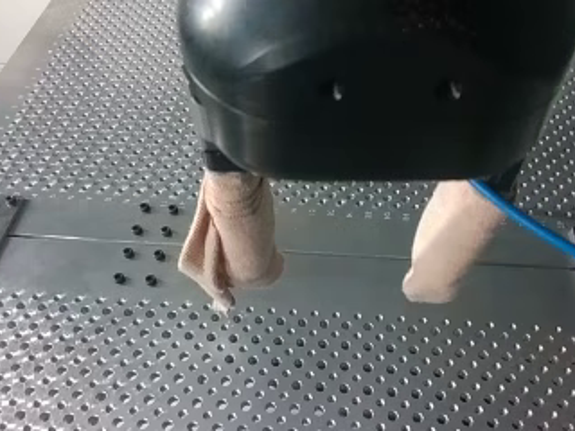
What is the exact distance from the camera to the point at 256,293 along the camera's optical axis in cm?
50.9

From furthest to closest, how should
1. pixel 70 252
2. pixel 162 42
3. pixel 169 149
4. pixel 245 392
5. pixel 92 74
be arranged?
pixel 162 42
pixel 92 74
pixel 169 149
pixel 70 252
pixel 245 392

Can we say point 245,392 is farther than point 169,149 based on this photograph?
No

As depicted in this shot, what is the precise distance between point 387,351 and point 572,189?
0.29 metres

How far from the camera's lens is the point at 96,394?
45.3cm

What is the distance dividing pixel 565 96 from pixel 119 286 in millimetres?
594

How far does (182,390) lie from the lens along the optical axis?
0.45 meters

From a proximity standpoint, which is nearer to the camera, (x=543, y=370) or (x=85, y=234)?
(x=543, y=370)

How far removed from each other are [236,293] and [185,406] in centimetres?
11.1

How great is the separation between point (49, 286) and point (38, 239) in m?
0.06

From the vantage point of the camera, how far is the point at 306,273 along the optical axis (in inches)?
20.56

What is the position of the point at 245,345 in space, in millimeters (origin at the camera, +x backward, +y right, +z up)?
(-475, -37, -114)

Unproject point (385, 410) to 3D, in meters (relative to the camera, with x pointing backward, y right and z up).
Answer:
(-0.433, 0.079, -0.157)

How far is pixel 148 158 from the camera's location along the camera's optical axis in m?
0.64

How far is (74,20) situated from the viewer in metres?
0.84

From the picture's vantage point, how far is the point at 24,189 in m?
0.61

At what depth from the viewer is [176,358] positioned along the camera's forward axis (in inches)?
18.51

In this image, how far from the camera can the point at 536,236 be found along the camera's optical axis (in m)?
0.54

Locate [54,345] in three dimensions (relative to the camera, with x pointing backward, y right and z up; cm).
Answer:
(-48.4, -20.1, -11.3)

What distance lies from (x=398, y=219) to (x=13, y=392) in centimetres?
38.2

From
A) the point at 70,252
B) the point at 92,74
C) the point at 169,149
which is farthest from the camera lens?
the point at 92,74

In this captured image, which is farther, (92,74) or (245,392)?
(92,74)

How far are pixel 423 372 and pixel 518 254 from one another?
0.17 meters
